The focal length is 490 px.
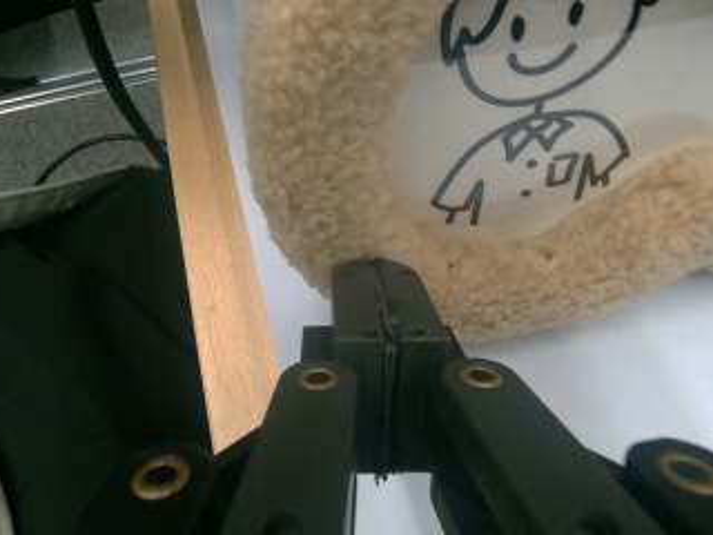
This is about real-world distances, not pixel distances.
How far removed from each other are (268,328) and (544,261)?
0.08 metres

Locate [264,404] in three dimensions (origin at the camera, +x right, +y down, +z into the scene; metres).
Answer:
(-0.030, 0.044, 0.156)

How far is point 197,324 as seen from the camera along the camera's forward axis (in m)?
0.17

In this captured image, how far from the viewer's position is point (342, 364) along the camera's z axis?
76 mm

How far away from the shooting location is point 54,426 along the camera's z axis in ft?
0.60

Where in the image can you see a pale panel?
(569, 101)

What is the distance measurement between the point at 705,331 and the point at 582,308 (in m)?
0.04

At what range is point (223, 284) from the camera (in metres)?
0.17

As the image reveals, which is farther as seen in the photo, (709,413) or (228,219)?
(228,219)

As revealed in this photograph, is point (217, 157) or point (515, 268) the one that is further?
point (217, 157)

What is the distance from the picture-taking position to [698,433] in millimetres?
138

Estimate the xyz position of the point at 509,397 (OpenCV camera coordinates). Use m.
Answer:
(0.021, 0.018, 0.068)

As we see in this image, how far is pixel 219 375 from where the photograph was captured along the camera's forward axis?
160mm

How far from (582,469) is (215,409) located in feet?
0.41

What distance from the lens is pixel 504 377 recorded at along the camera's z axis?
0.07m

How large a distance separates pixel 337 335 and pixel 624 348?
0.11 m

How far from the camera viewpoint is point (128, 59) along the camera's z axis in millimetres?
1044

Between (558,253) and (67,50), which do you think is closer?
(558,253)
